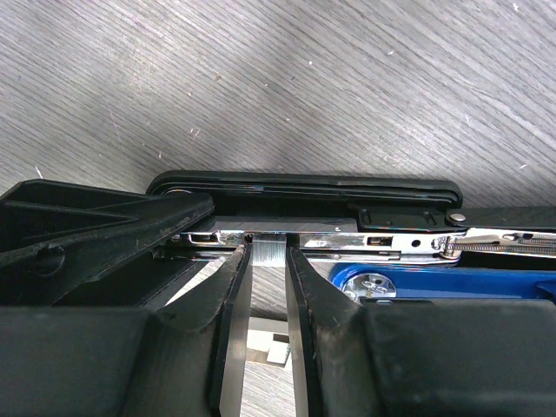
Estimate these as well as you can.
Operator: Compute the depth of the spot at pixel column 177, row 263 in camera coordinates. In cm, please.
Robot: 15.4 centimeters
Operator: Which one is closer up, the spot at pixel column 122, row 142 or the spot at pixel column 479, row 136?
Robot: The spot at pixel column 479, row 136
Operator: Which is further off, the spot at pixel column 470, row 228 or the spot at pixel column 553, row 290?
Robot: The spot at pixel column 553, row 290
